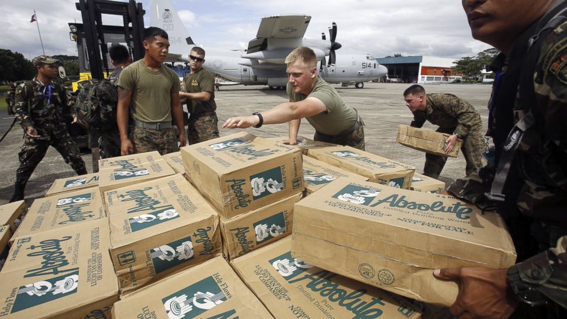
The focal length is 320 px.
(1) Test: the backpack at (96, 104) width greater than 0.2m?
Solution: yes
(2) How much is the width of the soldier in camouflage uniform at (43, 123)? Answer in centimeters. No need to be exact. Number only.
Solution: 51
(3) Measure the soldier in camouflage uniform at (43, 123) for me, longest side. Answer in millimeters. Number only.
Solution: 1619
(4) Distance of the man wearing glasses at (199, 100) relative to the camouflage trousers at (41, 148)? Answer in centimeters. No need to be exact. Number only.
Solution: 179
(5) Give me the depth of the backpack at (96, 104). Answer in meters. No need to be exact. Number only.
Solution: 3.15
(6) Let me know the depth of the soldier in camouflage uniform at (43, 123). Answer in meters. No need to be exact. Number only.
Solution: 3.58
